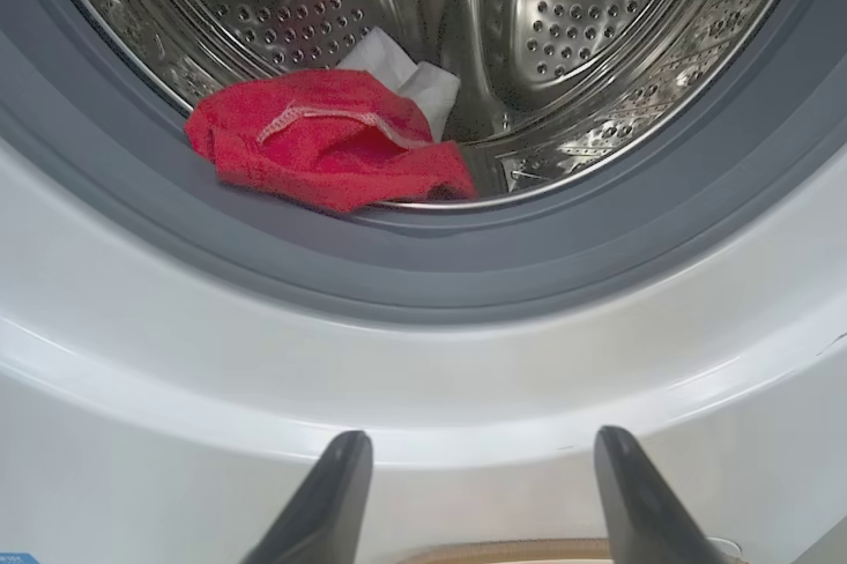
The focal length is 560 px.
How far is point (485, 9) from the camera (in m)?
0.465
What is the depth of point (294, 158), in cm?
25.3
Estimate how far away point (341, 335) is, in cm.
25.2
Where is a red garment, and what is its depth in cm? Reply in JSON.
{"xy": [309, 136], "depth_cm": 25.9}
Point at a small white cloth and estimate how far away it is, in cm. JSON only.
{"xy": [421, 81], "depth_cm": 41.8}
